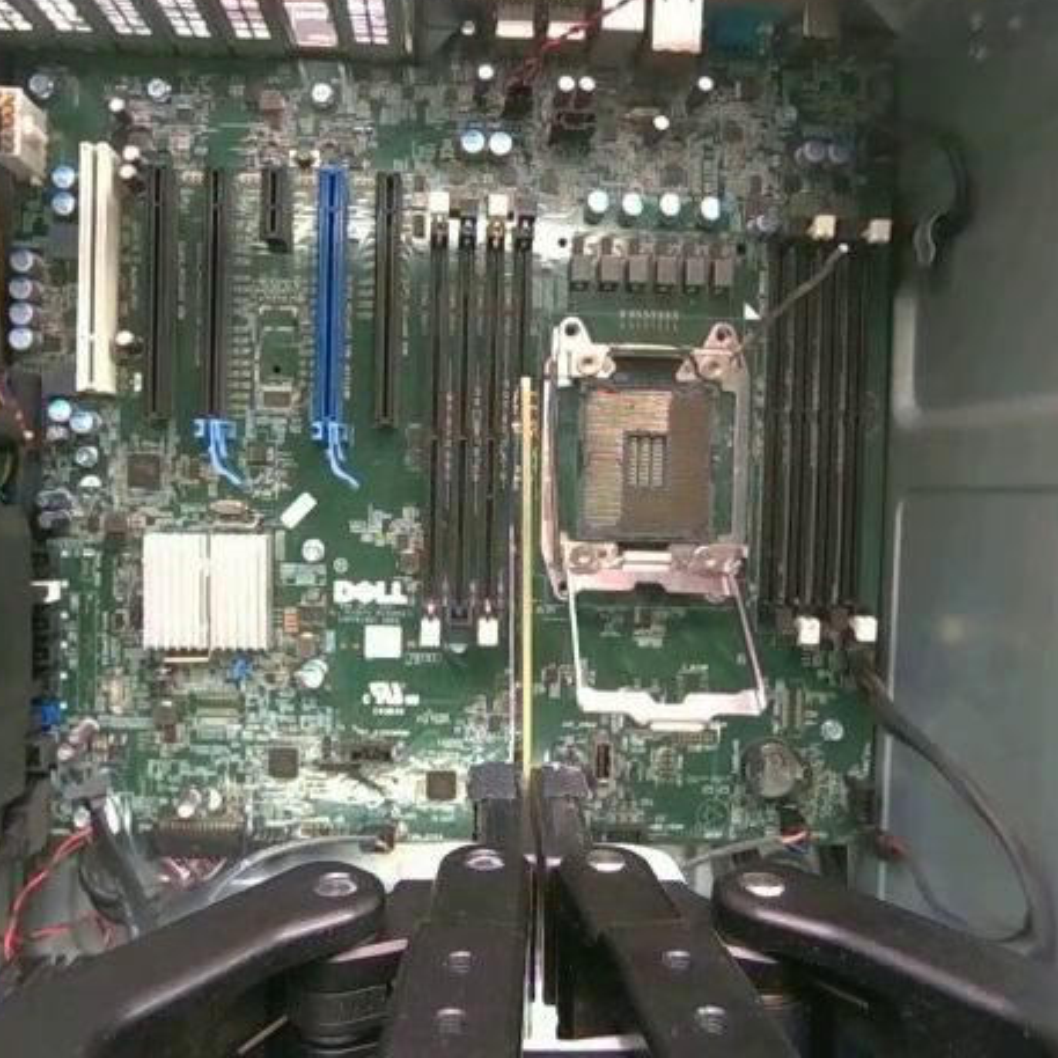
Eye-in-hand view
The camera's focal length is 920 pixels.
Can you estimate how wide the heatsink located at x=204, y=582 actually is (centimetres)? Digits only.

4.6

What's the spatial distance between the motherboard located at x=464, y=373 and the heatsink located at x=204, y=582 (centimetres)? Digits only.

12.1

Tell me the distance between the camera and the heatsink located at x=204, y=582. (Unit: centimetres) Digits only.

32.9

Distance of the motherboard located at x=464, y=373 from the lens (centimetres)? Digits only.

33.4

